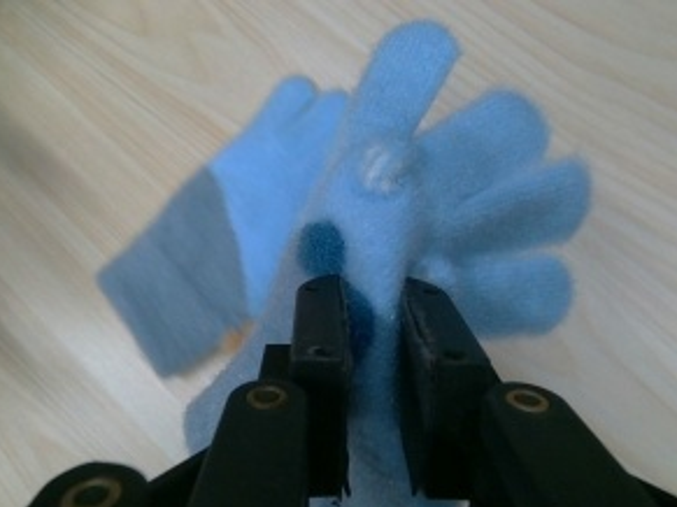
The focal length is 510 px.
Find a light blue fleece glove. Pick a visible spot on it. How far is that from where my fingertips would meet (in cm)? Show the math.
Where the fingertips would meet: at (355, 308), depth ≈ 11.2 cm
Light blue fleece glove: at (187, 282), depth ≈ 20.3 cm
Ahead = object depth − fingertip depth = 20.3 − 11.2 = 9.1 cm
Right of the fingertips ≈ -6.0 cm
Down from the fingertips ≈ -0.5 cm
Total distance = √(ahead² + right² + down²) = √(9.1² + (-6.0)² + (-0.5)²) = 10.9 cm
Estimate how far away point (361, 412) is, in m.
0.09
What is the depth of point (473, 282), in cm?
11.1
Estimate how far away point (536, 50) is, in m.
0.21
